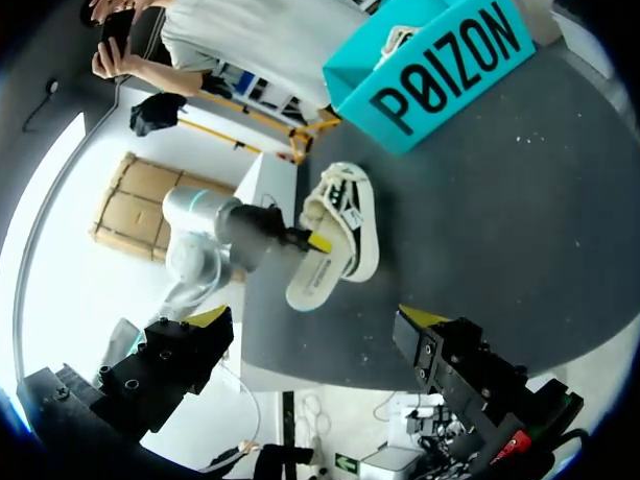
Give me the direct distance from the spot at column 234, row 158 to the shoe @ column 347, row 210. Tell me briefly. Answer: Best guess: 2056 mm.
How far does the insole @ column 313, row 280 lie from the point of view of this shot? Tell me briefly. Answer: Looks like 325 mm.
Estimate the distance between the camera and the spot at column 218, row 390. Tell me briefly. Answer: Roughly 1227 mm.
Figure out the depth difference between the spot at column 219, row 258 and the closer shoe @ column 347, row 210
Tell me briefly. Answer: 56 mm behind.
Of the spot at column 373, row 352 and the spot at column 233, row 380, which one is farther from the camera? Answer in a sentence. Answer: The spot at column 233, row 380 is more distant.
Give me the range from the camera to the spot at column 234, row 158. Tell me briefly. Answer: Around 2029 mm.
